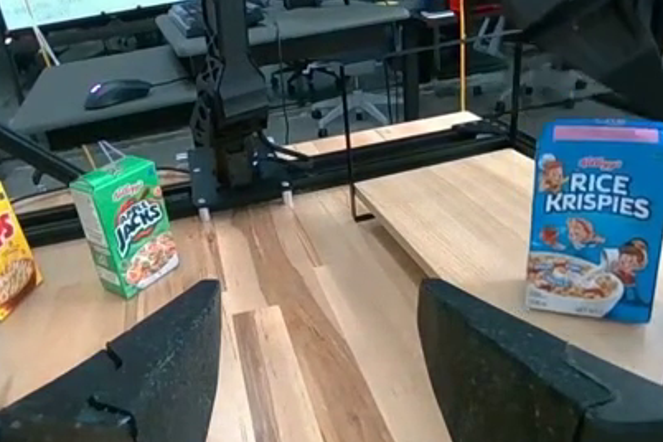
Would the green cereal box at (117, 193) be left of centre in a horizontally flipped copy of this image?

No

Placing a thin print of this photo face up on a lightbox and looking down, which side would the blue cereal box at (607, 159) appear on: right or left?

Right

